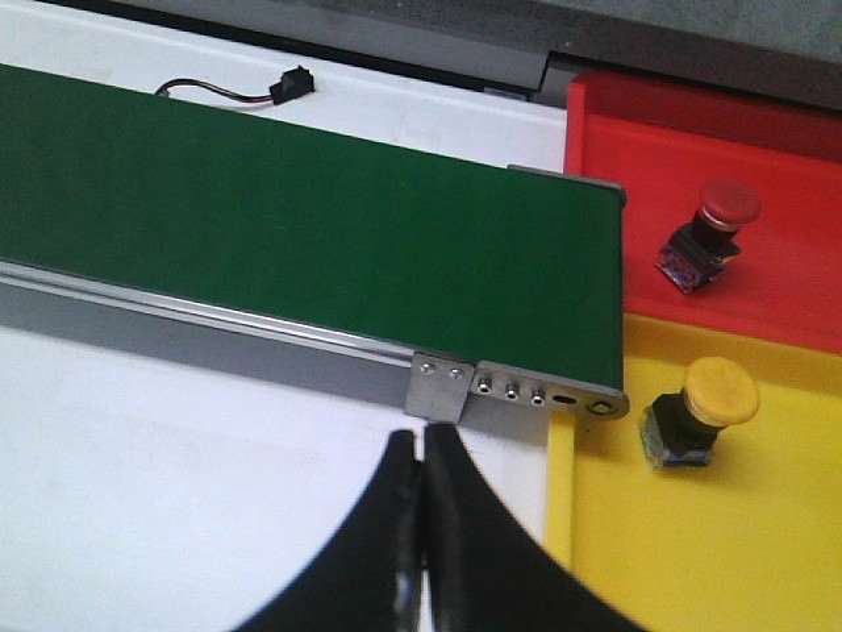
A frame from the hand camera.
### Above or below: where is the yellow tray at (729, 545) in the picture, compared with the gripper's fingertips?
below

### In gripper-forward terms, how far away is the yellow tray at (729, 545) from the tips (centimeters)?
19.1cm

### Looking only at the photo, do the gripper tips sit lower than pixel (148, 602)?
no

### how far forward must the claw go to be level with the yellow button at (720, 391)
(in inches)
7.7in

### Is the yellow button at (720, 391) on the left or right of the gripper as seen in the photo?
right

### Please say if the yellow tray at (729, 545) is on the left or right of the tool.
right

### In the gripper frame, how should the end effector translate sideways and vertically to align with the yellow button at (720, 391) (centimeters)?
right 14.8cm, then down 8.8cm

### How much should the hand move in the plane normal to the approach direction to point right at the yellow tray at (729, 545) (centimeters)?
right 16.6cm, then down 18.0cm

